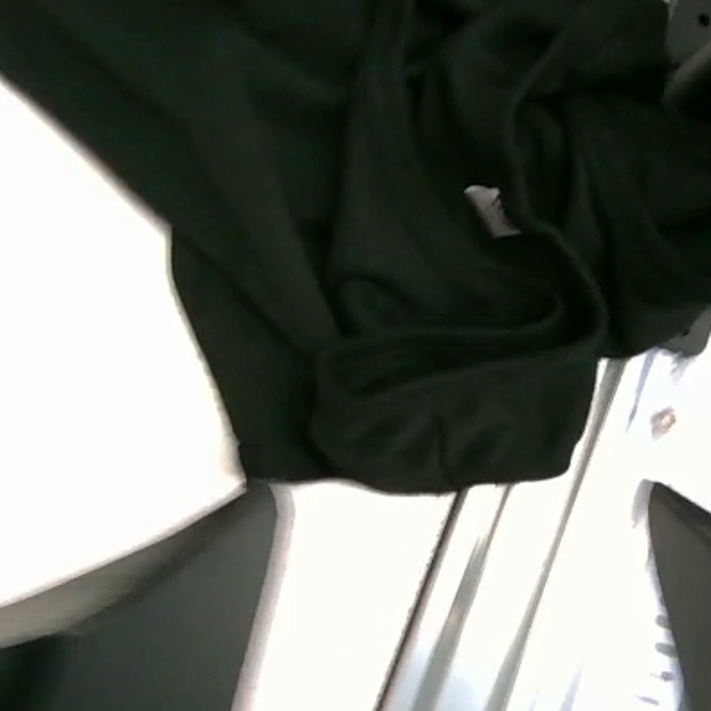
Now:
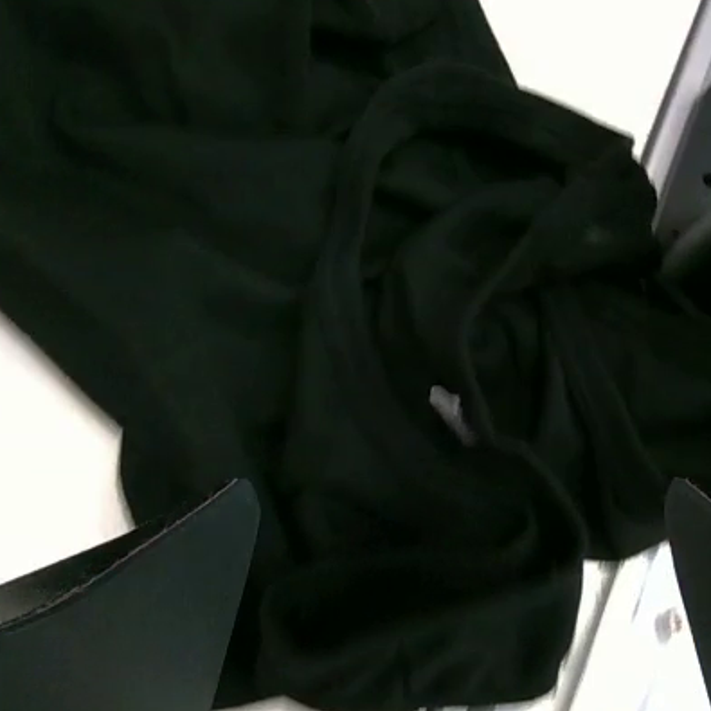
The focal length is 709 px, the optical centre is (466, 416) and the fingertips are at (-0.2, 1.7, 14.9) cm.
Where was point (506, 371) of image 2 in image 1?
[534, 171]
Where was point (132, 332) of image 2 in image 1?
[188, 124]
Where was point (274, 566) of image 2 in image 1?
[325, 340]
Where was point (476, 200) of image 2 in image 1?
[507, 6]
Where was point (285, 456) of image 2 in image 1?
[333, 246]
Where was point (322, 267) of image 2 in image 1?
[366, 66]
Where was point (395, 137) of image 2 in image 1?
out of view
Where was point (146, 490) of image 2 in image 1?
[200, 285]
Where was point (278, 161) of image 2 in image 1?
out of view
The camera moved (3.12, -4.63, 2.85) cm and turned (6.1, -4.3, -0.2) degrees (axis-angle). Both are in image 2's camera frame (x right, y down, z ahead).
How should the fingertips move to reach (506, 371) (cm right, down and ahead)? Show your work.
In image 1: (534, 171)
Lens distortion: small
Without the rotation = (534, 171) rotated by (-6.1, 4.3, 0.2) degrees = (586, 251)
Shift in y = 251 − 371 = -120 px
Pixels from centre = 251 − 416 = -165 px
Depth = (focal length × move down − pixels from centre × move ahead) / shift = (709 × (-4.63) − (-165) × 2.85) / (-120) = (-3282.67 − (-470.25)) / (-120) = -2812.42 / (-120) = 23.4 cm
Right of the camera = (x − centre x) × depth / focal length = (506 − 466) × 23.4 / 709 = 1.3 cm
Down from the camera = (y − centre y) × depth / focal length = (371 − 416) × 23.4 / 709 = -1.5 cm
From the fingertips = (right, down, depth) − fingertips = (1.3, -1.5, 23.4) − (-0.2, 1.7, 14.9) = (1.5, -3.2, 8.5) cm
Between the fingers? no
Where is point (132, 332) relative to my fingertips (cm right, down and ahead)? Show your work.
In image 1: (188, 124)
Lens distortion: small
Without the rotation = (188, 124) rotated by (-6.1, 4.3, 0.2) degrees = (257, 214)
Shift in x = 257 − 132 = 125 px
Pixels from centre = 257 − 466 = -209 px
Depth = (focal length × move right − pixels from centre × move ahead) / shift = (709 × 3.12 − (-209) × 2.85) / 125 = (2212.08 − (-595.65)) / 125 = 2807.73 / 125 = 22.5 cm
Right of the camera = (x − centre x) × depth / focal length = (132 − 466) × 22.5 / 709 = -10.6 cm
Down from the camera = (y − centre y) × depth / focal length = (332 − 416) × 22.5 / 709 = -2.7 cm
From the fingertips = (right, down, depth) − fingertips = (-10.6, -2.7, 22.5) − (-0.2, 1.7, 14.9) = (-10.4, -4.4, 7.6) cm
Between the fingers? no
